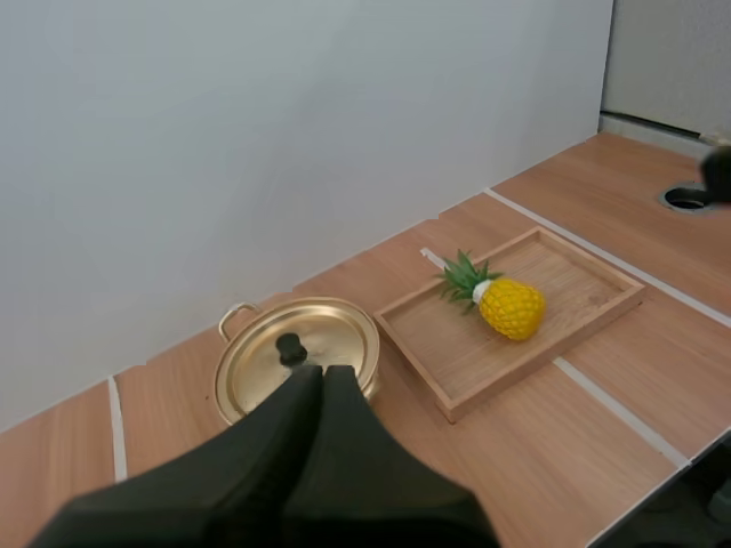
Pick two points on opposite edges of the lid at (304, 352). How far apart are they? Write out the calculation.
Actual size ≈ 16.5 cm
Opposite edges: (218, 370), (378, 338)
Apparent size = √((378 − 218)² + (370 − 338)²) = 163 px
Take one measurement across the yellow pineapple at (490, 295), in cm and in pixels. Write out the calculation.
Actual size ≈ 11.5 cm
Opposite edges: (445, 271), (539, 322)
Apparent size = √((539 − 445)² + (322 − 271)²) = 107 px
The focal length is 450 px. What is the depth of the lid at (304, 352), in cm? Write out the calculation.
Depth = focal length × actual size / apparent size = 450 × 16.5 / 163 = 45.6 cm
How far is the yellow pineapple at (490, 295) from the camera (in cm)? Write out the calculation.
Depth = focal length × actual size / apparent size = 450 × 11.5 / 107 = 48.4 cm
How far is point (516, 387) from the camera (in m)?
0.445
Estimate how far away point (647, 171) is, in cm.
67.3
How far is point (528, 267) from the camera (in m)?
0.558
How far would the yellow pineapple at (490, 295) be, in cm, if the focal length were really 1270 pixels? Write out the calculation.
Depth = focal length × actual size / apparent size = 1270 × 11.5 / 107 = 136.5 cm
